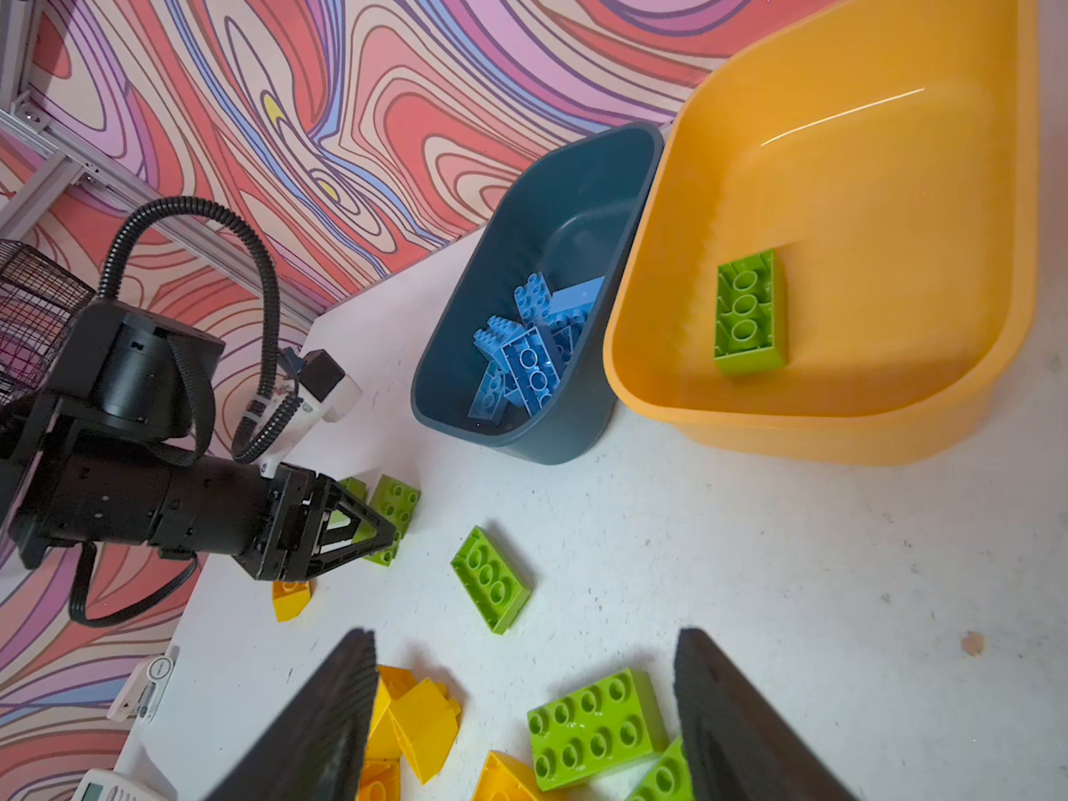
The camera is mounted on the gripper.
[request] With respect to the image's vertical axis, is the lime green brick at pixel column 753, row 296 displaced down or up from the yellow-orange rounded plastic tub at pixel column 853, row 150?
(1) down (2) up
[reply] 1
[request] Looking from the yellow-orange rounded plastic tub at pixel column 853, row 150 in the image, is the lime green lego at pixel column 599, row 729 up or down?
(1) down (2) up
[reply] 1
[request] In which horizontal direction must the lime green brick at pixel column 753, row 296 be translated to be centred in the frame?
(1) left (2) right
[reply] 1
